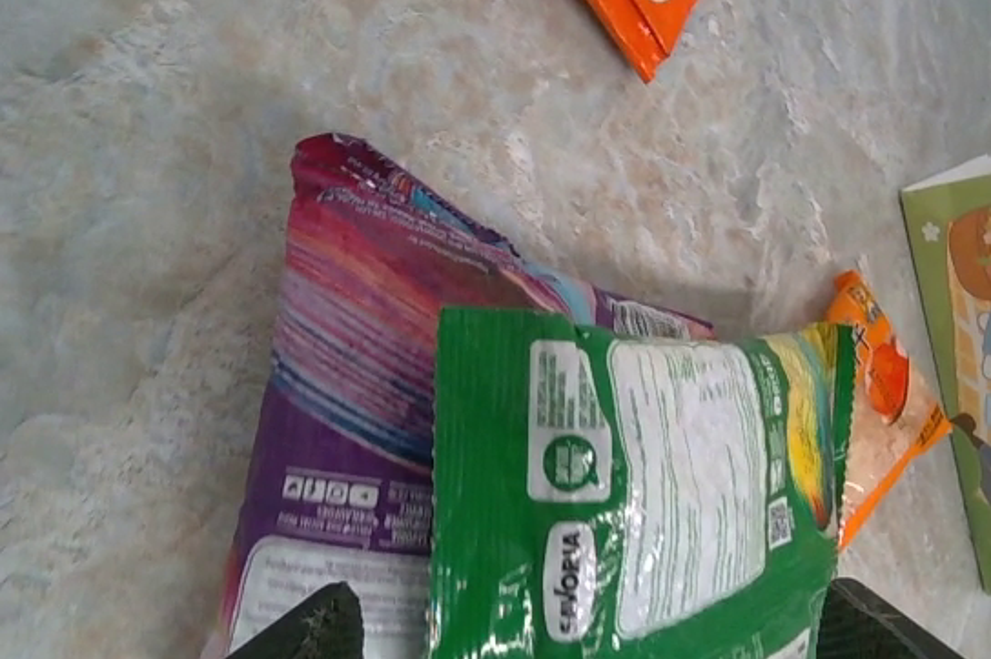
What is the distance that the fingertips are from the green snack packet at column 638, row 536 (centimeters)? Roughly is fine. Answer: 4 centimetres
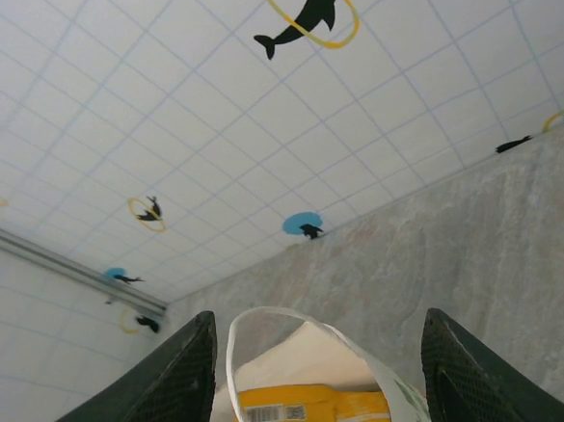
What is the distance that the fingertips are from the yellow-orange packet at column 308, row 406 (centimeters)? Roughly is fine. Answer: 25 centimetres
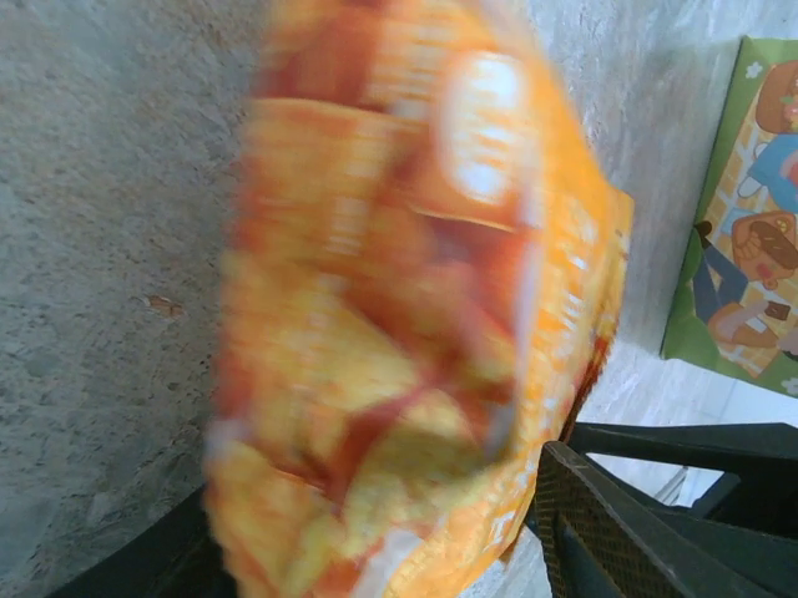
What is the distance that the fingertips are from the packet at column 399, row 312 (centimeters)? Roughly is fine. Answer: 4 centimetres
